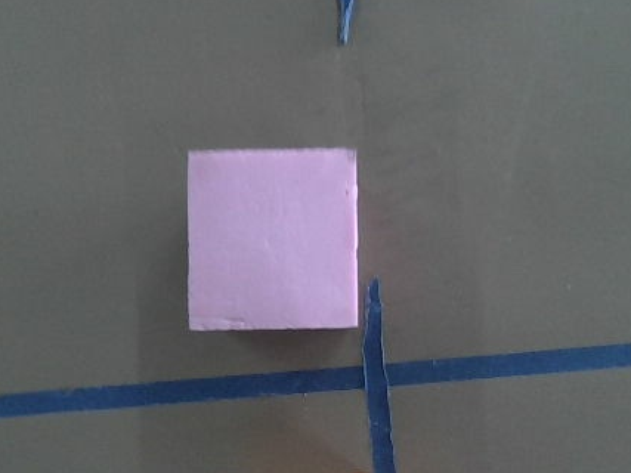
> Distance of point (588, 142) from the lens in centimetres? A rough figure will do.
Seen from the camera, point (588, 142) lies at a depth of 33cm.
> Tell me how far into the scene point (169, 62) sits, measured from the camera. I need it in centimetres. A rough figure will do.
In camera coordinates, point (169, 62) has a depth of 34cm.
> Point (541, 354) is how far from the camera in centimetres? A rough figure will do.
From the lens, point (541, 354) is about 33cm away.
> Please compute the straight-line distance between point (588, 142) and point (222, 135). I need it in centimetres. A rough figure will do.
Taking depth into account, point (588, 142) and point (222, 135) are 18cm apart.
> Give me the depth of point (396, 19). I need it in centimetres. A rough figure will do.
The distance from the camera to point (396, 19) is 33cm.
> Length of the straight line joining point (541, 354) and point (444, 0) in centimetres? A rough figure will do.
As the crow flies, point (541, 354) to point (444, 0) is 18cm.
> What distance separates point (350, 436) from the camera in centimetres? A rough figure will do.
The distance from the camera to point (350, 436) is 32cm.
